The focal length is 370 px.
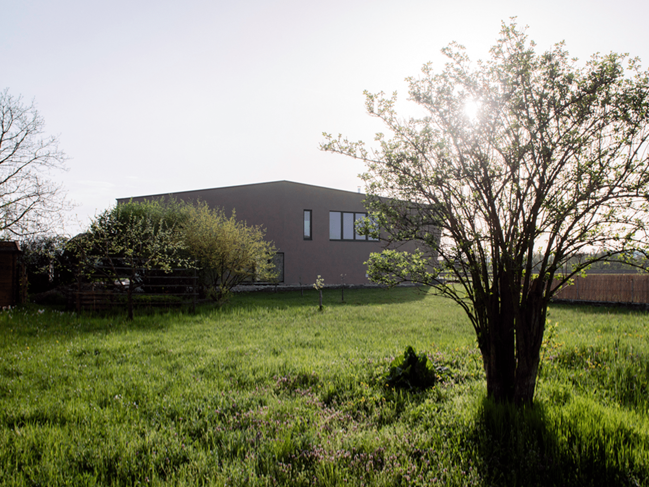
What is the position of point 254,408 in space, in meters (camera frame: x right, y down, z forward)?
(-0.89, 2.11, 4.67)

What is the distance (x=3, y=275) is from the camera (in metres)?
14.9

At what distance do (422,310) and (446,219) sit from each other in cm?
1073

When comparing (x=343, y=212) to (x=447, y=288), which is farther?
(x=343, y=212)

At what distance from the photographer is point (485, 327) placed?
14.8 ft

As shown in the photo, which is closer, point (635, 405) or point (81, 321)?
point (635, 405)

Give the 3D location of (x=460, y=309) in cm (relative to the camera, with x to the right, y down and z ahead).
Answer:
(567, 277, 1504)

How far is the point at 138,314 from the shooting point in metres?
13.5

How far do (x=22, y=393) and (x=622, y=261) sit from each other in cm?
799

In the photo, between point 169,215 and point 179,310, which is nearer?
point 179,310

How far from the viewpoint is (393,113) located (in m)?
4.72

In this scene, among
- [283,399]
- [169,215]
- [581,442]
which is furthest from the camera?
[169,215]

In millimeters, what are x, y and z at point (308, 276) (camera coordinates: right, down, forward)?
(-1145, 2417, 26289)

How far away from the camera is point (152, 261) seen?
50.2ft

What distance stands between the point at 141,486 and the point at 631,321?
13.5 metres

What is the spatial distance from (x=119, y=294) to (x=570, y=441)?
1504 cm

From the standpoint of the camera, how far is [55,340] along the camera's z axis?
9000 millimetres

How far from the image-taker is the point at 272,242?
20.9 metres

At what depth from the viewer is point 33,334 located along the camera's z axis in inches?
386

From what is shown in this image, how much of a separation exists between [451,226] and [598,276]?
1778 cm

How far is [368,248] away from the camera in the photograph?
27999mm

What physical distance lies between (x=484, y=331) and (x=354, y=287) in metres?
22.8

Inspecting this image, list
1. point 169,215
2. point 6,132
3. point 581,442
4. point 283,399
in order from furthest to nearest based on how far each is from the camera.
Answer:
point 6,132, point 169,215, point 283,399, point 581,442
